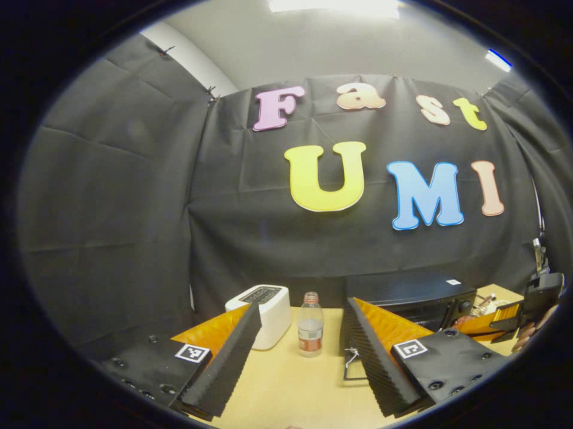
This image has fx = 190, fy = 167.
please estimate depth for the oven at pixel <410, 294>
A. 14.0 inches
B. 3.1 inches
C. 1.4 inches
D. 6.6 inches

A

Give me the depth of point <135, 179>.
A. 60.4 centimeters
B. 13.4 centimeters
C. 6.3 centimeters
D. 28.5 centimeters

A

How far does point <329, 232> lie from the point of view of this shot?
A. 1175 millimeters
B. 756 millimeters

B

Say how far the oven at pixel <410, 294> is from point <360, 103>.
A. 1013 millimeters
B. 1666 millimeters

A

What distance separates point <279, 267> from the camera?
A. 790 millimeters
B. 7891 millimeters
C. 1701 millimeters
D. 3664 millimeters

A

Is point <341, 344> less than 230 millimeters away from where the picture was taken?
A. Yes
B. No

B

